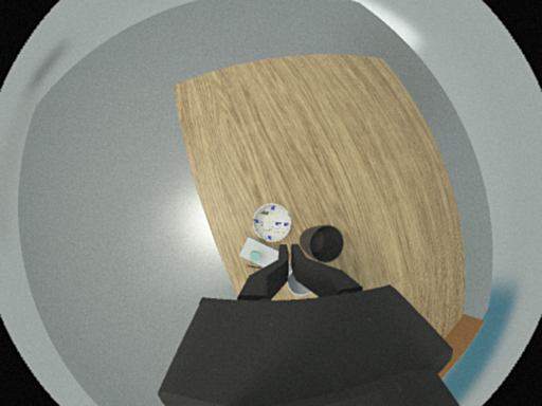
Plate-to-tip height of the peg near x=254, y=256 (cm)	2.8
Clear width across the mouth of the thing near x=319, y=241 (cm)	8.4
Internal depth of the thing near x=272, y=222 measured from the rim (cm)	3.3
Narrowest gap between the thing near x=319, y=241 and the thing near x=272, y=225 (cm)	3.8
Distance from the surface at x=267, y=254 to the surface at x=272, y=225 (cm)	8.6
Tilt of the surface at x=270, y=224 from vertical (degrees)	88
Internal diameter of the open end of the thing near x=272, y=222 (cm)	9.5
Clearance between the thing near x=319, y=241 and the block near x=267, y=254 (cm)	5.1
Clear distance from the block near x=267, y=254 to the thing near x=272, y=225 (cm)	1.0
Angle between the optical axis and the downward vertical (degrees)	9
